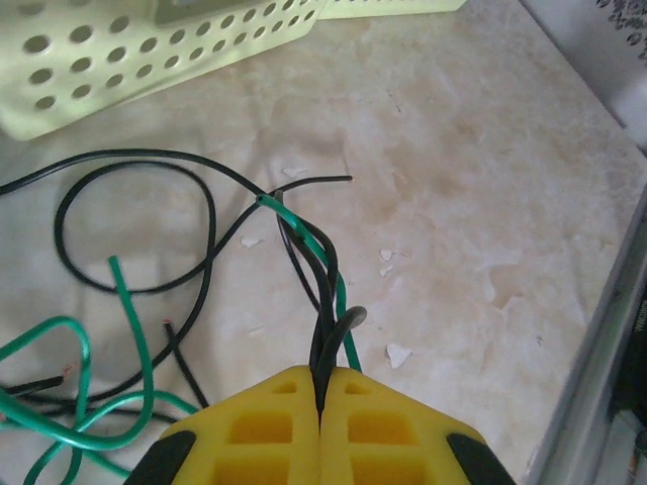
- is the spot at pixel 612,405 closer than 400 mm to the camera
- Yes.
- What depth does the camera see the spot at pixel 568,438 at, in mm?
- 244 mm.
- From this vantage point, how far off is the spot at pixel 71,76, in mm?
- 147 mm.
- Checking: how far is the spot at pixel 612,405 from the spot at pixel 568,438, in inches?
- 2.2 in.
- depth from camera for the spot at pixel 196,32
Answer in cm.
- 17.6 cm.
